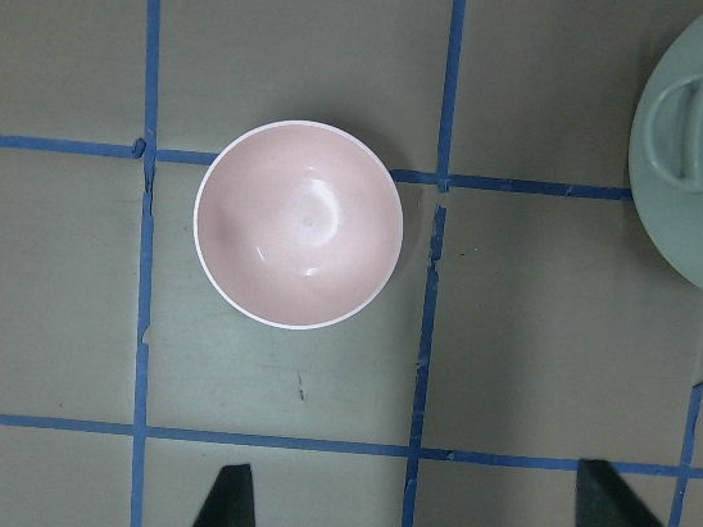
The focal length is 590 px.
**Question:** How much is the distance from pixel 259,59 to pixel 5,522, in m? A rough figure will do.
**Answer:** Approximately 0.46 m.

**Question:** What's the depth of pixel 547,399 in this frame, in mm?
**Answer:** Approximately 509 mm.

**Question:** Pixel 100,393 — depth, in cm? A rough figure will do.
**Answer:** Approximately 52 cm.

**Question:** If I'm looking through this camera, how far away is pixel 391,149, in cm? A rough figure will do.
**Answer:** Approximately 48 cm.

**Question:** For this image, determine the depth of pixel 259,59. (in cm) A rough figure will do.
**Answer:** Approximately 47 cm.

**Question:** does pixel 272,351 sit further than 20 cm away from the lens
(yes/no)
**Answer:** Yes.

